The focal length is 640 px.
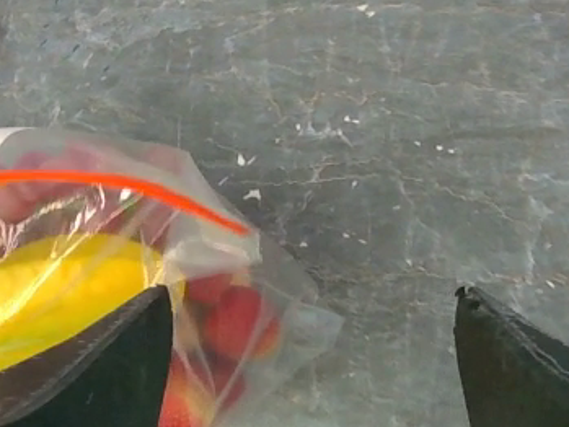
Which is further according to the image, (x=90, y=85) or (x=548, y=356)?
(x=90, y=85)

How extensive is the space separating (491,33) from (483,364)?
31.8 cm

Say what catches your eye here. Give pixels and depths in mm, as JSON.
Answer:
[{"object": "bag", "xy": [43, 287], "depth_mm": 234}]

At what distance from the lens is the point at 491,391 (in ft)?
0.386

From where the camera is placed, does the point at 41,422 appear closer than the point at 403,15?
Yes

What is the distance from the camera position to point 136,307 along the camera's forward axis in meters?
0.130

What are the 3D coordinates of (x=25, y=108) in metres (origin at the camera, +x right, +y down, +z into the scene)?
(-0.183, -0.074, 0.460)

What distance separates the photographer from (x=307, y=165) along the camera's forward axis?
39.8 cm

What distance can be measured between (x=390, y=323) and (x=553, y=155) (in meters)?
0.137

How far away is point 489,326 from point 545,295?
9.88 inches

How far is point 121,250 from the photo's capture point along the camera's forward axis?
23.8cm

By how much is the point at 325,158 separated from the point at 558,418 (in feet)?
1.043

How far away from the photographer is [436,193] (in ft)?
1.228

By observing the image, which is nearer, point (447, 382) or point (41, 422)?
point (41, 422)

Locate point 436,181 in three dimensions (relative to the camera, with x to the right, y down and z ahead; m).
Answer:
(0.091, -0.019, 0.376)

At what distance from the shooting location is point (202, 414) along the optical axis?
0.889 ft

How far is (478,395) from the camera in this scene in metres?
0.127

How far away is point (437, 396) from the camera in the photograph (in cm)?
34.5
